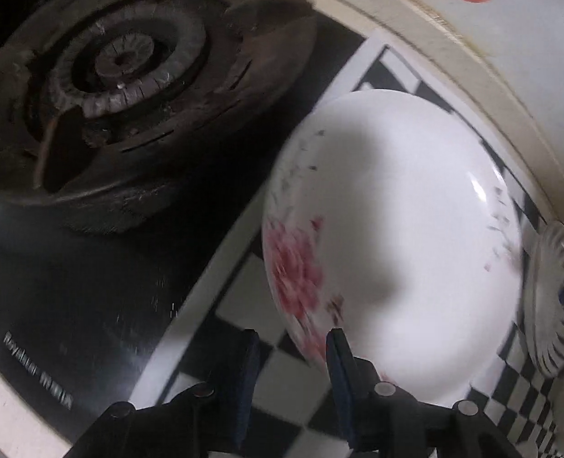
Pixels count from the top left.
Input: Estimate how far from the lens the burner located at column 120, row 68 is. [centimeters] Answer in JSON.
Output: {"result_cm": 13.7}
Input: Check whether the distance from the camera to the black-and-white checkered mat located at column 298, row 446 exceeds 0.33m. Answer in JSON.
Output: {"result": false}
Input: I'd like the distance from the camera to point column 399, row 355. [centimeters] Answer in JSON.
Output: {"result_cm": 15.0}
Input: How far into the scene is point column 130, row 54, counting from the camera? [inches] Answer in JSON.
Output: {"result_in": 5.6}
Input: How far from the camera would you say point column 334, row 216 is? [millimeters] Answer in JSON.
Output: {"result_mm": 163}
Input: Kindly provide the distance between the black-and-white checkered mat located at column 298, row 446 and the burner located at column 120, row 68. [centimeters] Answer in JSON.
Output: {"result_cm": 27.0}
